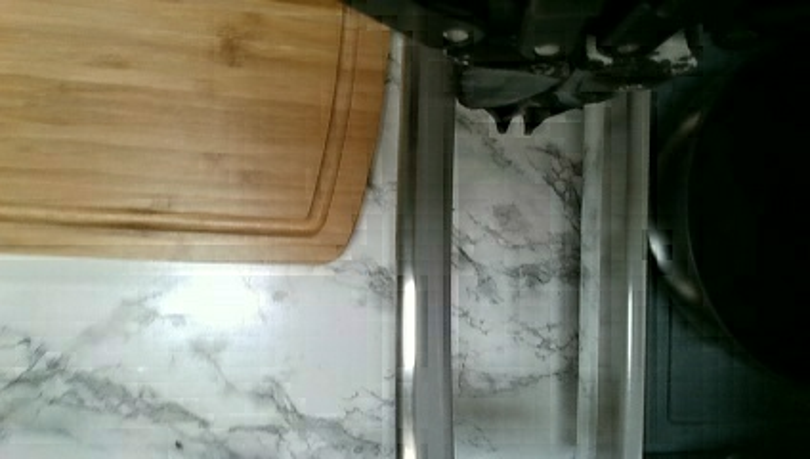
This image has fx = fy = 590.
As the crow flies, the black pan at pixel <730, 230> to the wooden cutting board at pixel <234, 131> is 242 mm.
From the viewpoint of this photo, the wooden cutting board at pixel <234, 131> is 295 mm away.
